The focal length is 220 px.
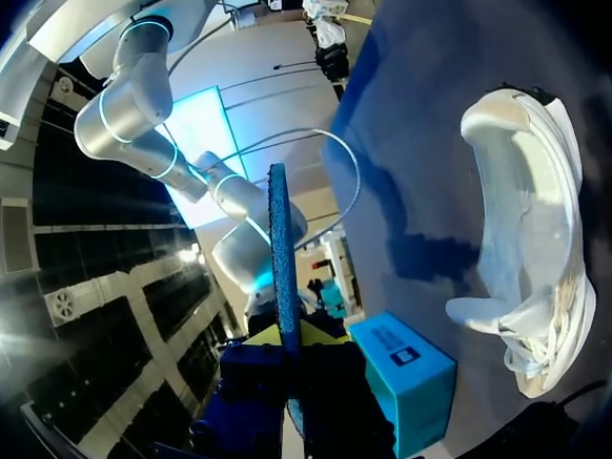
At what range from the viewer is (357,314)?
183.2 centimetres

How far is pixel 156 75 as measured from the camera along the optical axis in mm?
226

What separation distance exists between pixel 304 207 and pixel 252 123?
3.289 ft

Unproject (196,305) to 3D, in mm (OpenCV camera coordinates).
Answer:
(-2953, 2041, 5234)

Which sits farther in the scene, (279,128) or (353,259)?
(279,128)

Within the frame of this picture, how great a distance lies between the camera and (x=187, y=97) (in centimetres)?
114.9

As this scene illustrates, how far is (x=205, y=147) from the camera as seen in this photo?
1.423 metres

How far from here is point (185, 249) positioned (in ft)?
17.854

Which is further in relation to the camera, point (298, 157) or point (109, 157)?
point (298, 157)

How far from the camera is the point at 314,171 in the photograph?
2.135m

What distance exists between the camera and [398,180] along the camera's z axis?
0.417 meters

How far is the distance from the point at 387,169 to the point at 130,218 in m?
5.248

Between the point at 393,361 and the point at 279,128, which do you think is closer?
the point at 393,361

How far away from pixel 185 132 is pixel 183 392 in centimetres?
519.0

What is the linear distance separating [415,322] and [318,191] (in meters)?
1.826

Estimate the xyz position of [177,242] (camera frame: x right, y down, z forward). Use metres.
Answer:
(-3.411, 0.317, 5.197)

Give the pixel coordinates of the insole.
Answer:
(283, 251)

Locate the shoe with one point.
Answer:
[531,251]

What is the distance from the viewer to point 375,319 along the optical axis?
0.629m
